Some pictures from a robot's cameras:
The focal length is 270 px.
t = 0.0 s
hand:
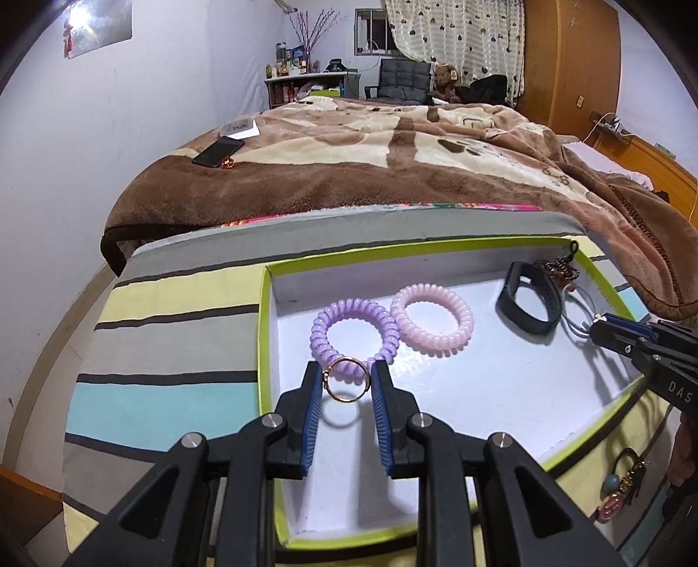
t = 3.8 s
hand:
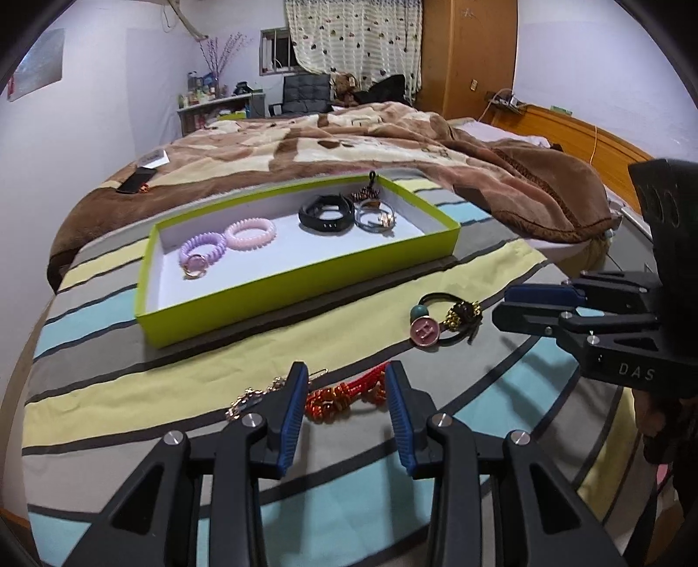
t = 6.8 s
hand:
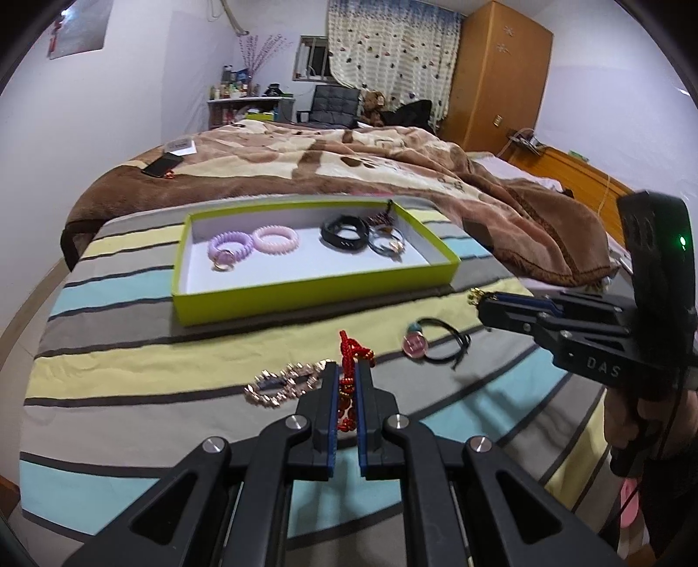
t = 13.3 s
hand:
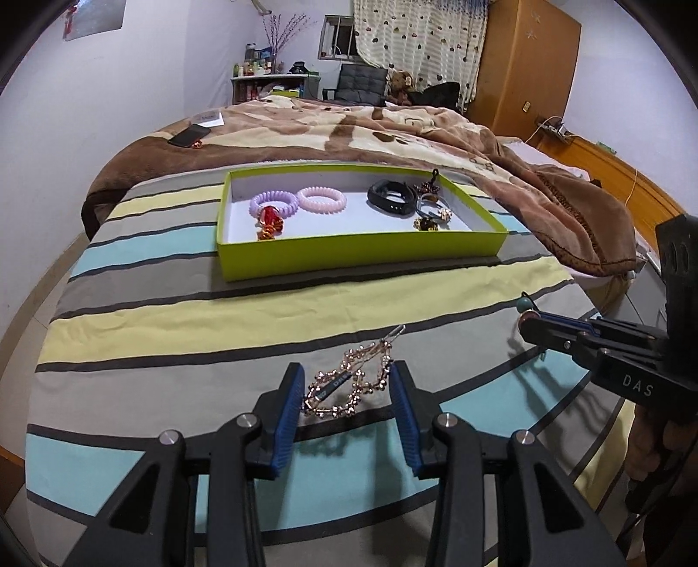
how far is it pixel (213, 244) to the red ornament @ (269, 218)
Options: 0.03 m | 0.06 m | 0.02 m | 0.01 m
0.06 m

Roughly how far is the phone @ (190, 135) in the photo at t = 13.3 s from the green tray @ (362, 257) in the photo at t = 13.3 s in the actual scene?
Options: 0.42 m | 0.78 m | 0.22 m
0.78 m

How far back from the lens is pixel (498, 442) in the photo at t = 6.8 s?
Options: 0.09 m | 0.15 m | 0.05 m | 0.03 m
0.15 m

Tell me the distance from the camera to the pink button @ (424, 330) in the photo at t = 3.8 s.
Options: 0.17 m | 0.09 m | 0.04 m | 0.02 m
0.17 m

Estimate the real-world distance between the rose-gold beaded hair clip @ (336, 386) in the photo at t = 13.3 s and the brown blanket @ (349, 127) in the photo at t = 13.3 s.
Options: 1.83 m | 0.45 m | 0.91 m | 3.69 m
0.91 m

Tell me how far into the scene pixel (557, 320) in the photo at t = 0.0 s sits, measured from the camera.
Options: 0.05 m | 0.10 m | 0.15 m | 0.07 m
0.15 m

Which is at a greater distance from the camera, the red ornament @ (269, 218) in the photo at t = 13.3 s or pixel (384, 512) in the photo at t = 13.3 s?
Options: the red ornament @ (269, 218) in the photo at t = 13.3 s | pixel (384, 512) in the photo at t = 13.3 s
the red ornament @ (269, 218) in the photo at t = 13.3 s

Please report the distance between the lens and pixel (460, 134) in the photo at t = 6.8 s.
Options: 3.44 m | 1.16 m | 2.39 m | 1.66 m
1.66 m

